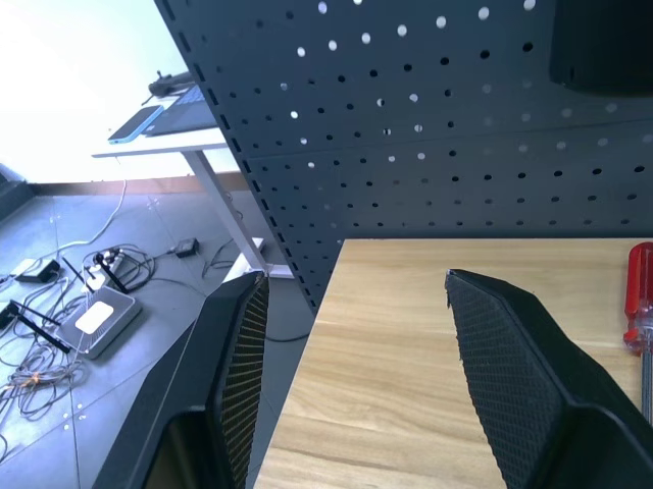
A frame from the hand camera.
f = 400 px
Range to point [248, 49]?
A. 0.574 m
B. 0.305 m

B

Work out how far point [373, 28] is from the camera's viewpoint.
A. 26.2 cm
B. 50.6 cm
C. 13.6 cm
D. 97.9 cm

A

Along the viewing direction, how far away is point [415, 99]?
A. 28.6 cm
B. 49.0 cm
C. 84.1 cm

A

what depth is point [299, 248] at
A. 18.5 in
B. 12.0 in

A

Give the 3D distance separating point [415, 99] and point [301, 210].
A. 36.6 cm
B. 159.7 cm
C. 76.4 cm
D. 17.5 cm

D

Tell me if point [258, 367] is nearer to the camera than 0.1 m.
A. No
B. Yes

B

